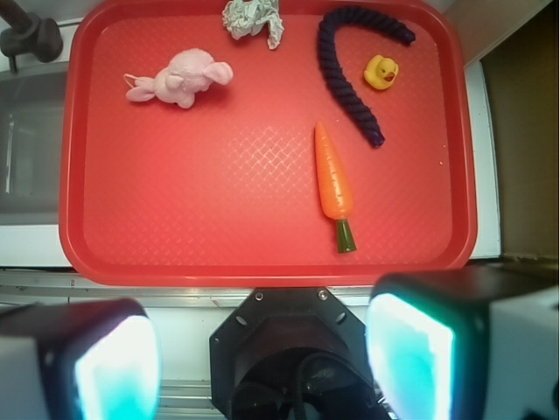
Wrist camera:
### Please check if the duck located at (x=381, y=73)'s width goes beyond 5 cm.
no

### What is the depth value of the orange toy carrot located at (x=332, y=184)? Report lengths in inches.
10.6

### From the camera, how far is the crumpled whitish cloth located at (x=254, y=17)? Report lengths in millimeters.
271

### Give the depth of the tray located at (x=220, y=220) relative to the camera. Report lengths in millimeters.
286

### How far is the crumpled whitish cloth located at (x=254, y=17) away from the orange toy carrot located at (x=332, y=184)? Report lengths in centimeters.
18.0

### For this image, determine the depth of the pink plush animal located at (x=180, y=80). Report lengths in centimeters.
25.7

